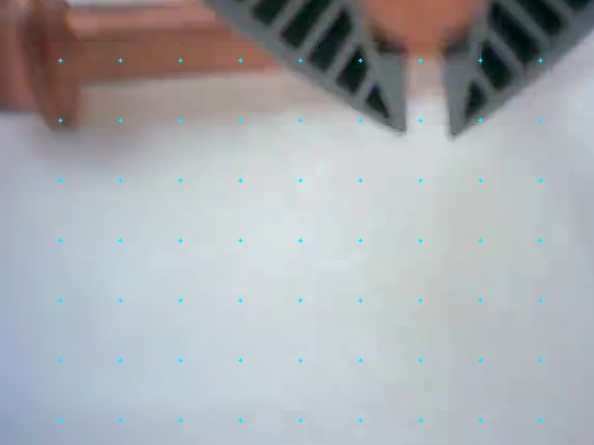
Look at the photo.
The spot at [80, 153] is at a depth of 6.3 inches.
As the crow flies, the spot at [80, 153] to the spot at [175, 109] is 1.5 inches.
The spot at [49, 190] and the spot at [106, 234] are 1.0 inches apart.
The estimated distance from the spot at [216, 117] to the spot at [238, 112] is 0.3 inches.
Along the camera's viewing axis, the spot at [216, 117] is 6.1 inches out.
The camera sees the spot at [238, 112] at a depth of 6.1 inches.
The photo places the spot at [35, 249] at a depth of 6.8 inches.
